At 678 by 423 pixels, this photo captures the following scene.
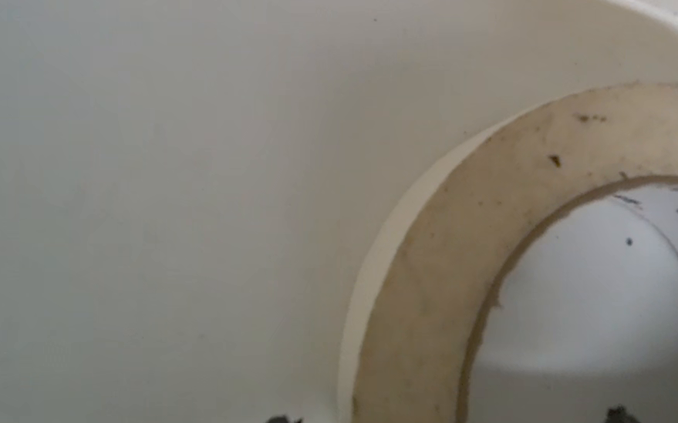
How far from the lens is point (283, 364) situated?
0.120 metres

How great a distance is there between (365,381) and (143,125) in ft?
0.229

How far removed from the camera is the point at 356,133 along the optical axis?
11.9cm

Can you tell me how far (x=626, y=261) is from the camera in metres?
0.122

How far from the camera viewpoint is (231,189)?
4.71 inches

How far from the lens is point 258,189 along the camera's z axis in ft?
0.393

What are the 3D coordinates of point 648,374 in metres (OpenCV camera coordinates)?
(0.078, 0.039, 0.121)

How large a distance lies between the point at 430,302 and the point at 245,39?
0.067 meters

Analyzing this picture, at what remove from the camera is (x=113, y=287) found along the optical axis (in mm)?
120

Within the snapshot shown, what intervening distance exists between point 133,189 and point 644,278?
0.121 m

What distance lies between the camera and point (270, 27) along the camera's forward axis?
116mm

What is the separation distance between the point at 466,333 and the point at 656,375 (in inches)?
2.81

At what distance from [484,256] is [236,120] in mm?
62

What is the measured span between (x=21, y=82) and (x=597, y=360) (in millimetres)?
138

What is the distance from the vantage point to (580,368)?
0.121 metres

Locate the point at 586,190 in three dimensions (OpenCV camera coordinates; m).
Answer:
(0.045, -0.003, 0.087)

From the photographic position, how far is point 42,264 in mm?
119

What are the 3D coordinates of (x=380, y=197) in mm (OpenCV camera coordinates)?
(10, -3, 120)
